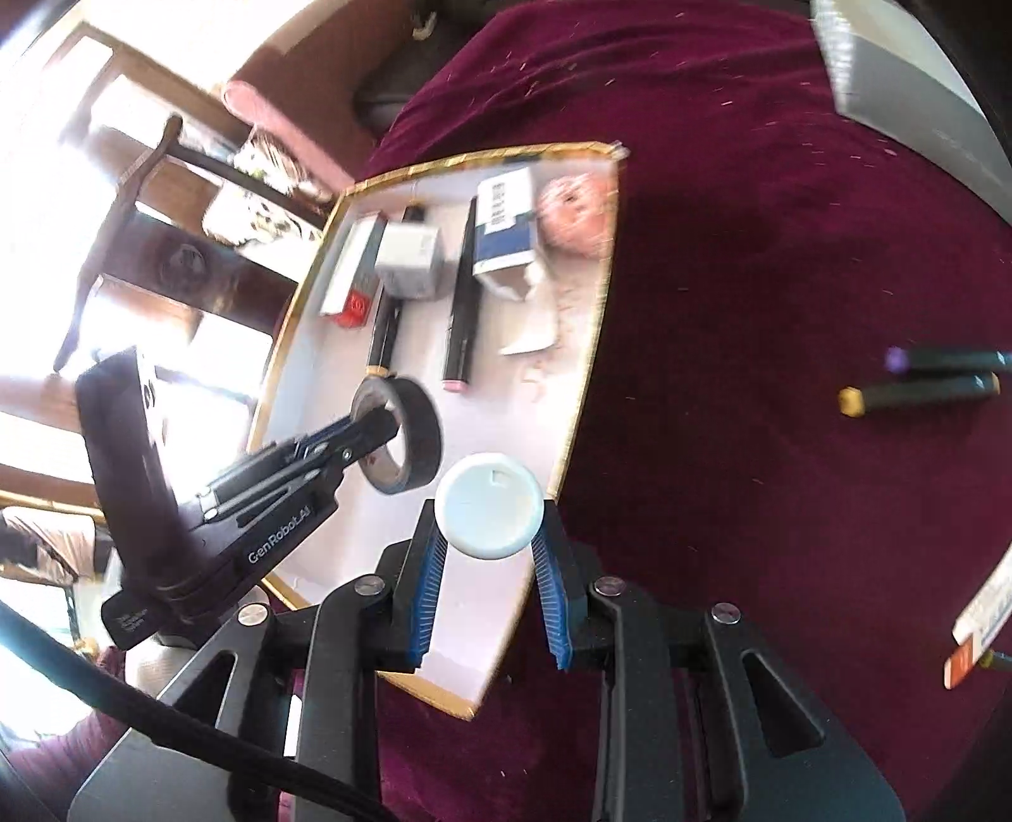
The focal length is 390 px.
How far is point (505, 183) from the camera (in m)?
0.200
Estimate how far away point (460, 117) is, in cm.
28.2
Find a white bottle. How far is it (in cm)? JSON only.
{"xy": [490, 513], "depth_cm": 10.4}
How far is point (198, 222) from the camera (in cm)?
192.8
